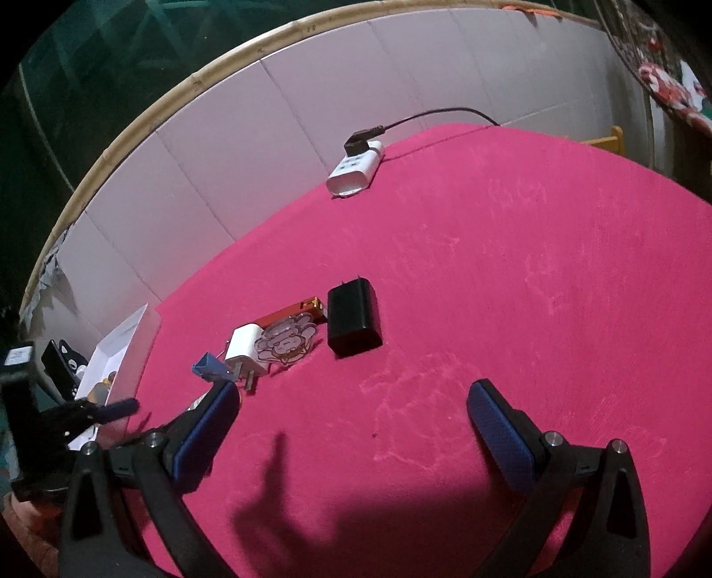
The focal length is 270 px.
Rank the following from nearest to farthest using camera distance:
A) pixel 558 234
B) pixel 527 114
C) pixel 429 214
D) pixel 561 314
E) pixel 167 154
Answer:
pixel 561 314 → pixel 558 234 → pixel 429 214 → pixel 167 154 → pixel 527 114

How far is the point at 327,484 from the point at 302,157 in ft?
1.404

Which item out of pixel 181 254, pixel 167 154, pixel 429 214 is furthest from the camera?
pixel 181 254

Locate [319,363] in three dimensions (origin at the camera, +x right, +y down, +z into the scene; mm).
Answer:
(-22, 40, 172)

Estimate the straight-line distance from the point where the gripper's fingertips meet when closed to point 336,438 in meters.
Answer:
0.037

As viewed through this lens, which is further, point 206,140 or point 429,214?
point 206,140

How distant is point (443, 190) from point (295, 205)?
0.807 feet

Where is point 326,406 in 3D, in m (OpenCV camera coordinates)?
(-0.015, 0.060, 0.147)

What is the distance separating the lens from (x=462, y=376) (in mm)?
123

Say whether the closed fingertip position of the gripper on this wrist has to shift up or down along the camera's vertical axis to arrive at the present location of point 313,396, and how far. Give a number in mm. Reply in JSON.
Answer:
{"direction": "down", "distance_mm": 21}

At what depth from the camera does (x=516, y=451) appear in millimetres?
63

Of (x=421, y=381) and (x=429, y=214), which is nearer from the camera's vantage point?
(x=421, y=381)

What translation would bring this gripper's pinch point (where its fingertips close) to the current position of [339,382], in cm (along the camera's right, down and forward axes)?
(-0.9, 1.1, 2.6)

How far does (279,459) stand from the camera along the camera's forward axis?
0.441 ft

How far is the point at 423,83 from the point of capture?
0.364m

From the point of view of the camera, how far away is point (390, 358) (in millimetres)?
150

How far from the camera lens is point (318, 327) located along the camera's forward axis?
0.636 ft

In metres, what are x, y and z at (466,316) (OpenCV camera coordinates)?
(0.064, 0.009, 0.144)

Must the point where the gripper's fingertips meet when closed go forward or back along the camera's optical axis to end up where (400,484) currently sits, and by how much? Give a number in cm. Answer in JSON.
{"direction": "back", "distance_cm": 2.8}

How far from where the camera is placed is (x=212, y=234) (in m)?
0.407

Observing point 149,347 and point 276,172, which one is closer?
point 149,347

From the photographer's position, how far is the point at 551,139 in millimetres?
217

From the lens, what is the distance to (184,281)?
43.1 centimetres

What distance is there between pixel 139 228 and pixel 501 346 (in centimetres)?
51.7

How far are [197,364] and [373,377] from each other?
13.5cm

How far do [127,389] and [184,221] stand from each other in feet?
0.910

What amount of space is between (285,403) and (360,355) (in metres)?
0.057
